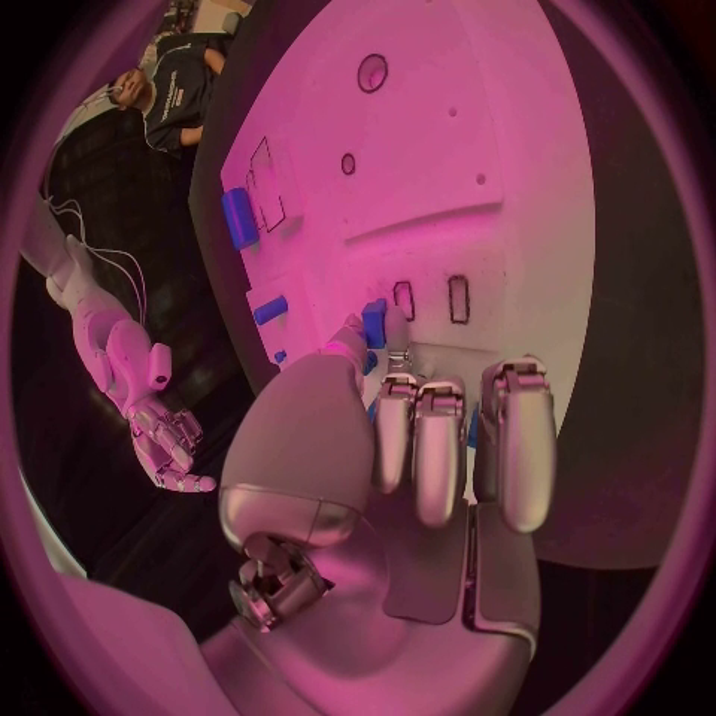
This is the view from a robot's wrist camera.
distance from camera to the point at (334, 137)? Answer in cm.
10.9 centimeters
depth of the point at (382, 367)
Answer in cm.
17.8 centimeters
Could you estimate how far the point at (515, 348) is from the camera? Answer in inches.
4.0 inches
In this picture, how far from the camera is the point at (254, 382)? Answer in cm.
45.5 centimeters
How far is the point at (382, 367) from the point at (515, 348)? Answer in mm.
107 millimeters
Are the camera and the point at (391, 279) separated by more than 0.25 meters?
nope
